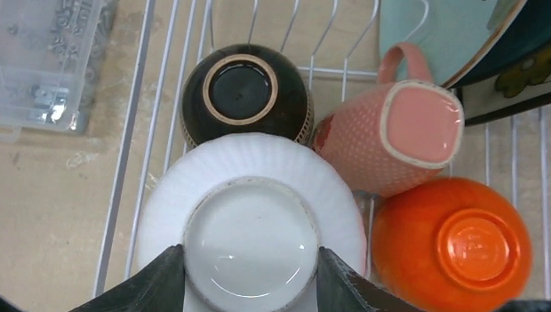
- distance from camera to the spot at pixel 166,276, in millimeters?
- The camera is 105 mm from the spot at pixel 166,276.
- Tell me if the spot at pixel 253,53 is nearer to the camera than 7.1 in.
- no
